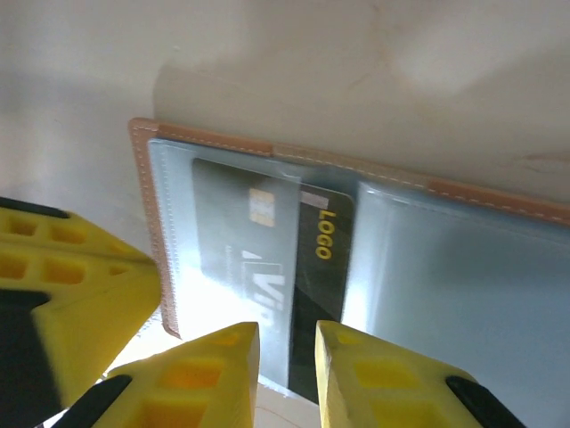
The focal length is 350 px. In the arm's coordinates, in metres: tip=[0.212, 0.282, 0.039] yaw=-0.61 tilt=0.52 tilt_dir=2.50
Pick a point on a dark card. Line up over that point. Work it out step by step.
Dark card: pixel (241, 241)
Spot straight below the gripper: (319, 297)
Gap right in the picture ≈ -0.029 m
Gap up in the picture ≈ 0.012 m
Picture right, in the arm's axes = (cos(yaw), sin(yaw)) = (cos(-0.61), sin(-0.61)) = (0.820, -0.573)
Picture up, in the arm's axes = (-sin(yaw), cos(yaw)) = (0.573, 0.820)
Move = gap right × picture right + gap up × picture up = -0.029 × (0.820, -0.573) + 0.012 × (0.573, 0.820) = (-0.017, 0.026) m
Target = tip + move = (0.212, 0.282) + (-0.017, 0.026) = (0.195, 0.308) m
Distance to move = √((-0.017)² + 0.026²) = 0.031 m
Lined up to begin with (within 0.02 m)? 0.031 ≥ 0.02, so no
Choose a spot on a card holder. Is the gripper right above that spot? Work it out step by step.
Card holder: pixel (463, 276)
Spot straight below the gripper: (319, 297)
Gap right in the picture ≈ 0.037 m
Gap up in the picture ≈ 0.022 m
Picture right, in the arm's axes = (cos(yaw), sin(yaw)) = (cos(-0.61), sin(-0.61)) = (0.820, -0.573)
Picture up, in the arm's axes = (-sin(yaw), cos(yaw)) = (0.573, 0.820)
Move = gap right × picture right + gap up × picture up = 0.037 × (0.820, -0.573) + 0.022 × (0.573, 0.820) = (0.043, -0.003) m
Target = tip + move = (0.212, 0.282) + (0.043, -0.003) = (0.255, 0.279) m
Distance to move = √(0.043² + (-0.003)²) = 0.043 m
Lined up (within 0.02 m)? 0.043 ≥ 0.02, so no
